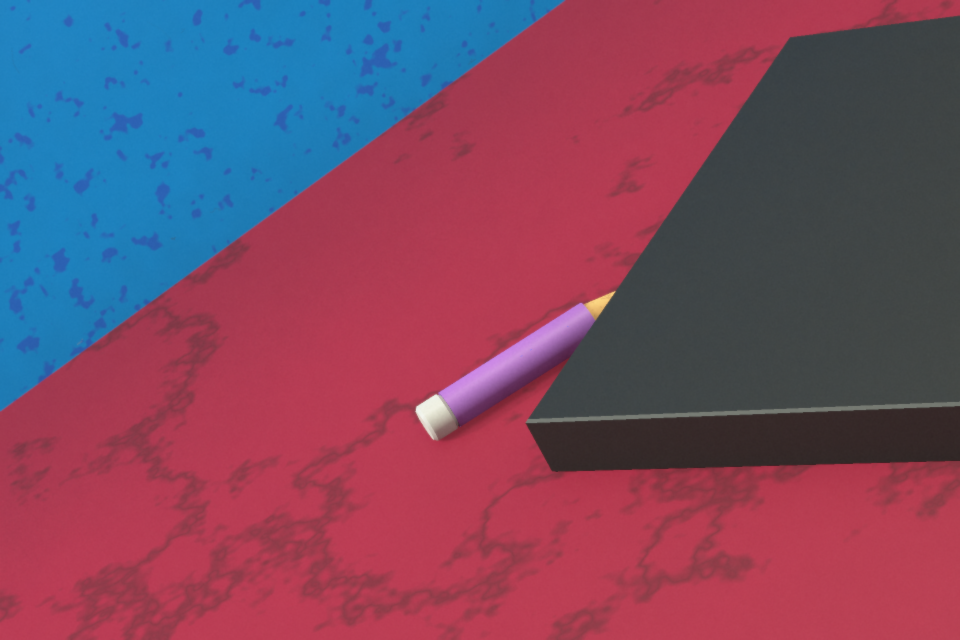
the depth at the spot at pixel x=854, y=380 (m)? 0.843
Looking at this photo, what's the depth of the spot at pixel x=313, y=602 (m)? 0.912
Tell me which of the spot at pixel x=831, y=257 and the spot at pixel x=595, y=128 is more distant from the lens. spot at pixel x=595, y=128
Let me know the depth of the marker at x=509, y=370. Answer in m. 0.951
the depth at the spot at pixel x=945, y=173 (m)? 0.909
